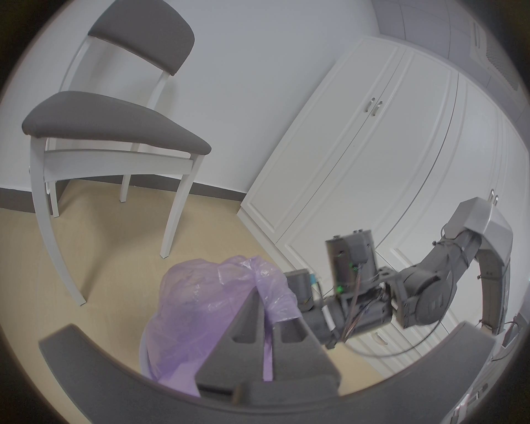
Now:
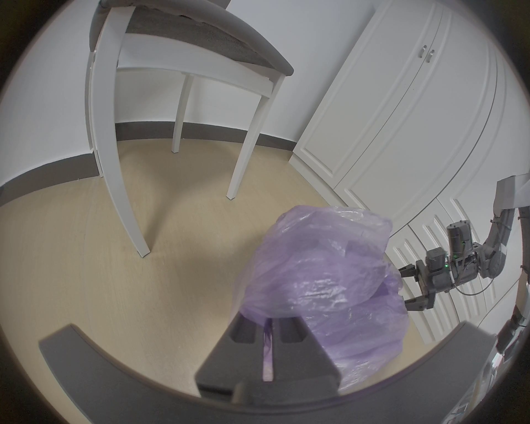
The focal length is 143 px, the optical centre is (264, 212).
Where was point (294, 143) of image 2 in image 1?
[243, 195]
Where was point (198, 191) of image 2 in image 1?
[134, 247]
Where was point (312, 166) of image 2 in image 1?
[256, 221]
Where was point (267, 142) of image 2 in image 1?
[218, 193]
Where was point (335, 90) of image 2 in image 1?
[281, 149]
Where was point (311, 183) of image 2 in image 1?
[256, 237]
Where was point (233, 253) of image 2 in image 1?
[156, 313]
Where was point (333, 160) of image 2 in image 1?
[274, 216]
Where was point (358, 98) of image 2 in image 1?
[300, 157]
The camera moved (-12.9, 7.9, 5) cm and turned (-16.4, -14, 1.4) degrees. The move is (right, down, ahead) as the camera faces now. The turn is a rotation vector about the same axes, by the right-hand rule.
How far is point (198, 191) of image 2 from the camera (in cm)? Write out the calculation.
Same point in image 1: (134, 247)
Lens distortion: too large to triangulate
Depth: about 47.6 cm
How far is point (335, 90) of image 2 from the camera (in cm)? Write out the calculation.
Same point in image 1: (281, 149)
Lens distortion: too large to triangulate
Depth: about 61.4 cm
